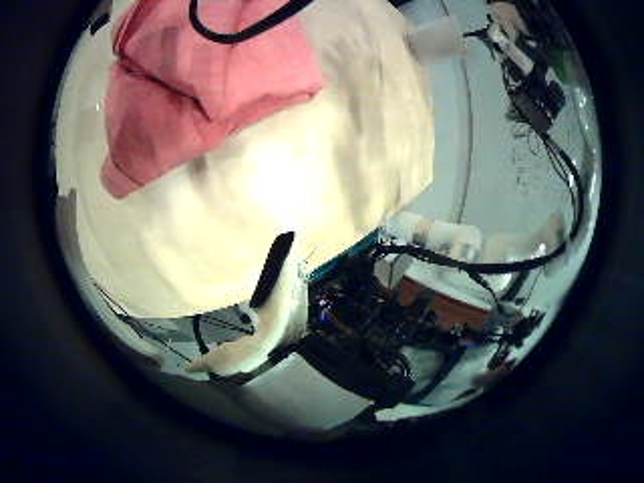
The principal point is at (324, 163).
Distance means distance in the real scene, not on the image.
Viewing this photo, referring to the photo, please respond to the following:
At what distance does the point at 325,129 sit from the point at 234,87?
161mm

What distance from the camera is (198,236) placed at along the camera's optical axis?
0.154 m

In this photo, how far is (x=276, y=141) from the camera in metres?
0.212

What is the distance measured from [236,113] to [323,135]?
14.5cm

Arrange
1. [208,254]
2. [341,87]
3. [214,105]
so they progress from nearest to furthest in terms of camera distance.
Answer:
[214,105]
[208,254]
[341,87]

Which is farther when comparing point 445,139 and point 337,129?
point 445,139

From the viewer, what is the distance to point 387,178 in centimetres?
38.8

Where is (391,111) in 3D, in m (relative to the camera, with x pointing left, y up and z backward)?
(-0.178, 0.137, -0.374)

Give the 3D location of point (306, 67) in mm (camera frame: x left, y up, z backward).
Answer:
(22, 122, -174)

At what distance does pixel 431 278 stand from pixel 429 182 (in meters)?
1.273

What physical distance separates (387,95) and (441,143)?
34.83 inches

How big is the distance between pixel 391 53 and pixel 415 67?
0.186 m

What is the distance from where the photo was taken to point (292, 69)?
0.161 meters

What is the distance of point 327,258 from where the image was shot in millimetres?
294

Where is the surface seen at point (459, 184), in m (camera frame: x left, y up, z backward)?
(-0.980, -0.153, -0.860)

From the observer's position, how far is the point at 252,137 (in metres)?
0.191

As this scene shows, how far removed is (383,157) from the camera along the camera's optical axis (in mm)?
368

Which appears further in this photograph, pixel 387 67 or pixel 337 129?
pixel 387 67

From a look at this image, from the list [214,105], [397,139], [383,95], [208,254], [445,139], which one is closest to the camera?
[214,105]

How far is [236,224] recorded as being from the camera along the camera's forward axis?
0.186 metres

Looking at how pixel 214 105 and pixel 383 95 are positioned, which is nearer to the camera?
pixel 214 105

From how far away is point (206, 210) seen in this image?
0.161 m
